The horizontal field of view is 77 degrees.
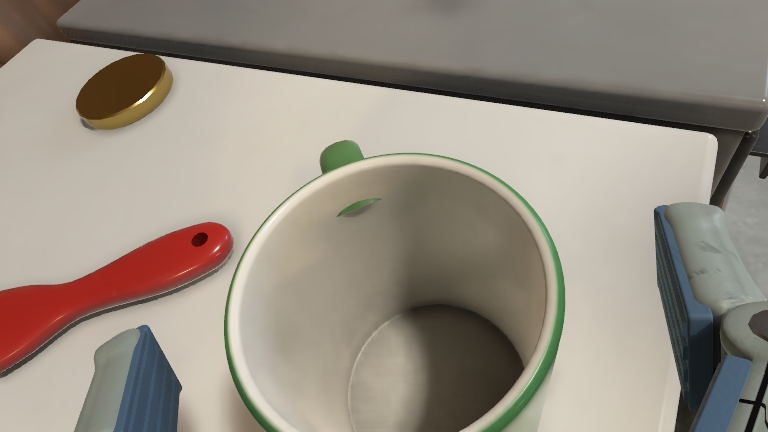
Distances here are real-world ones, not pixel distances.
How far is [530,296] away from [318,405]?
73mm

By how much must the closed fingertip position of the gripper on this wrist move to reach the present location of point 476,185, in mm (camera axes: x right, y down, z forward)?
(20, -31, 1)

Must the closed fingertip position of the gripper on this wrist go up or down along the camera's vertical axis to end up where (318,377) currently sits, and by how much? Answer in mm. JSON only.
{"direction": "down", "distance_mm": 31}

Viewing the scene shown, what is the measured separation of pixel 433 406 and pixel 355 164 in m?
0.10

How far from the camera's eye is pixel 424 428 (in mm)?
176

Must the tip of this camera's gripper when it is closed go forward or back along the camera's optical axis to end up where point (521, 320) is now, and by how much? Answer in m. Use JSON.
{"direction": "forward", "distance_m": 0.031}

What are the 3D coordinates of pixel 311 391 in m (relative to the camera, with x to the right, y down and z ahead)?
(-0.022, 0.054, 0.150)

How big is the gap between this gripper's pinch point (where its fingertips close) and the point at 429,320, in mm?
78

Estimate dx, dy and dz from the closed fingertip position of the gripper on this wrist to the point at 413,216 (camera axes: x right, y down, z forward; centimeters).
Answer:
(0.6, -2.3, 2.7)

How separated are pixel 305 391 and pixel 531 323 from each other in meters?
0.07

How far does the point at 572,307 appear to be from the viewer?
196mm

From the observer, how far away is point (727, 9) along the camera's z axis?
0.27 metres

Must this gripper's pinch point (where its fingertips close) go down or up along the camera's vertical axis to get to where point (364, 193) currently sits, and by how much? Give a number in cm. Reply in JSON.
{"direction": "up", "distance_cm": 2.9}

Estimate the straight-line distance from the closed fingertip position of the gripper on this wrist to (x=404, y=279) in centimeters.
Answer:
5.9

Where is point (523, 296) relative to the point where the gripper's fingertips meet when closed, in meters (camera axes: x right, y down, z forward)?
(0.037, 0.001, 0.016)

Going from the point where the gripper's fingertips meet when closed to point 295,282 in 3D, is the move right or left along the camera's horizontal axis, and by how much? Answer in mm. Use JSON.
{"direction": "left", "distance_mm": 30}

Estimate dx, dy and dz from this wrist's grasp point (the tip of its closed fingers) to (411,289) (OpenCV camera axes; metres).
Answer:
(0.007, 0.006, 0.066)

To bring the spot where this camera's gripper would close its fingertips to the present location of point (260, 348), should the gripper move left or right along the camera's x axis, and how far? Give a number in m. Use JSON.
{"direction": "left", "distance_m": 0.035}

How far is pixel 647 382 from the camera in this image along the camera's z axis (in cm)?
17.4

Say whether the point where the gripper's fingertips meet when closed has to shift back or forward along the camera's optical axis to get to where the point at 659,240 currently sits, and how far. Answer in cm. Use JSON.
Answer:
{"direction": "back", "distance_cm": 1.9}
